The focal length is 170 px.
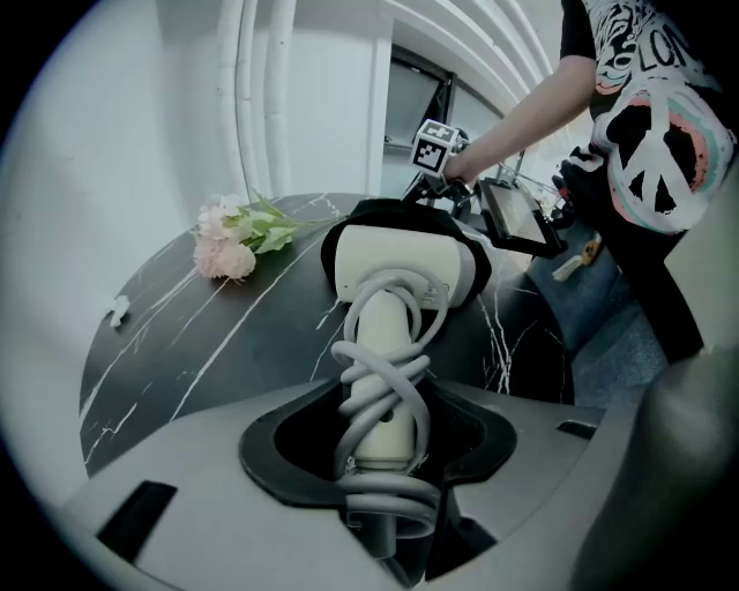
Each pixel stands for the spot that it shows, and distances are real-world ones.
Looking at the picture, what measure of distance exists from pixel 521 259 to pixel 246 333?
0.458 meters

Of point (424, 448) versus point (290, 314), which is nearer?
point (424, 448)

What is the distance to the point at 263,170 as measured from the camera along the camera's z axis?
0.551 meters

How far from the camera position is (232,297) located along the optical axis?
0.576 feet

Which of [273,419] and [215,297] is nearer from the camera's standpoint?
[273,419]

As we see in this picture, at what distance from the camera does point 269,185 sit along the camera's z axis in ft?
1.972

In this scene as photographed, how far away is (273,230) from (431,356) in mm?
259

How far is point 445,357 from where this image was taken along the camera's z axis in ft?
0.453

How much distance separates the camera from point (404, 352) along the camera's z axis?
0.333 ft

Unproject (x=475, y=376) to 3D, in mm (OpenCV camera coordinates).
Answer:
(84, 68, 125)

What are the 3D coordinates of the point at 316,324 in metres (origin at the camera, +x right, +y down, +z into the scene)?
(-0.053, 0.028, 0.159)

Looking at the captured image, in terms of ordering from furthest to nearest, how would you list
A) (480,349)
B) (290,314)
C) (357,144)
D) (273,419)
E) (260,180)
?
(357,144)
(260,180)
(290,314)
(480,349)
(273,419)

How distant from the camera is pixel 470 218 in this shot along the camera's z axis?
1.254 metres

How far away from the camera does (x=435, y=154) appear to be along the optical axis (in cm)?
24.7

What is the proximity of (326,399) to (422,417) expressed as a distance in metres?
0.054

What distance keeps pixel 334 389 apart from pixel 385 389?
0.095 feet

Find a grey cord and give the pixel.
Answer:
(387, 376)

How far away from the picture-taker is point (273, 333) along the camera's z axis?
0.486 ft
